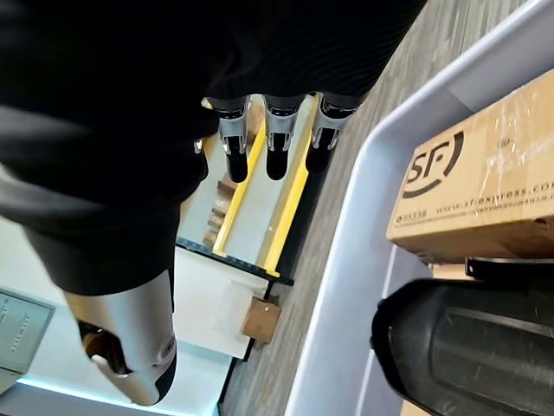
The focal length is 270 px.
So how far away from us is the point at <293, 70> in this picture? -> Roughly 8.0 centimeters
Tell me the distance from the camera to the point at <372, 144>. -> Roughly 35.3 centimeters
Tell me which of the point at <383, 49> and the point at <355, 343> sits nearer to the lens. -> The point at <383, 49>
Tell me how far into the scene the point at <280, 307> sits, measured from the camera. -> Roughly 141.8 centimeters
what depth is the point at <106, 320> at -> Roughly 6.7 centimeters
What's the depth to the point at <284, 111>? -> Roughly 14.6 centimeters
